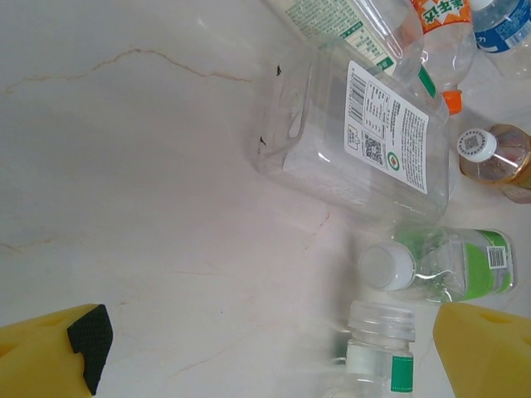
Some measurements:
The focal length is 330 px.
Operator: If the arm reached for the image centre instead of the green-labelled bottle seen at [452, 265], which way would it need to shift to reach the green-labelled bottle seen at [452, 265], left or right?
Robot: Right.
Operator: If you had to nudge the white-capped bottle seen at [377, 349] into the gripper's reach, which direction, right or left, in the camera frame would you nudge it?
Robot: Left.
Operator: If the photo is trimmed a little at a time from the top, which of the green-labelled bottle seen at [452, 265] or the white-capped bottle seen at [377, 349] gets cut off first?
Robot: The green-labelled bottle.
